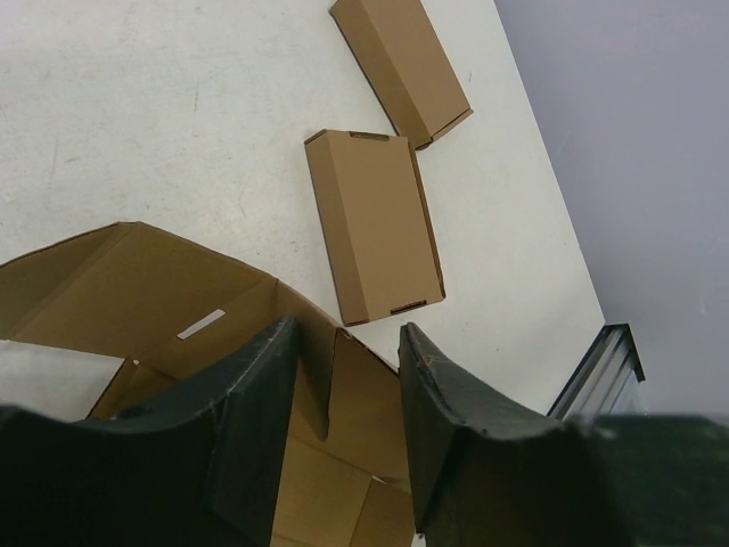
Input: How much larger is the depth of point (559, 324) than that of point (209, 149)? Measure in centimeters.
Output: 25.8 cm.
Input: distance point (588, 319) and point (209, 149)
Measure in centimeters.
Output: 51.1 cm.
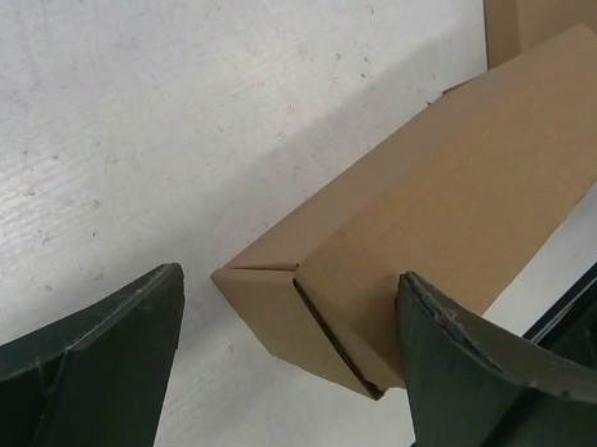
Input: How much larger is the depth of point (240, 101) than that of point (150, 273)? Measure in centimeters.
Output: 11.1 cm.
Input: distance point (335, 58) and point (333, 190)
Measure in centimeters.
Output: 8.3 cm.
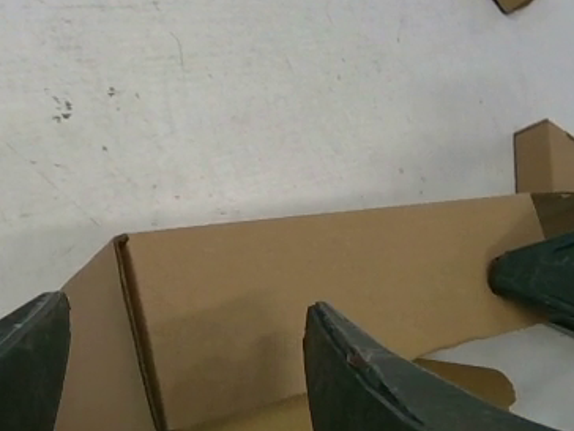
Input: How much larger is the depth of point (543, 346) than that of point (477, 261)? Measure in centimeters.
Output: 17.4 cm.
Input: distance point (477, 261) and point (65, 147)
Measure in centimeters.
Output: 16.3 cm.
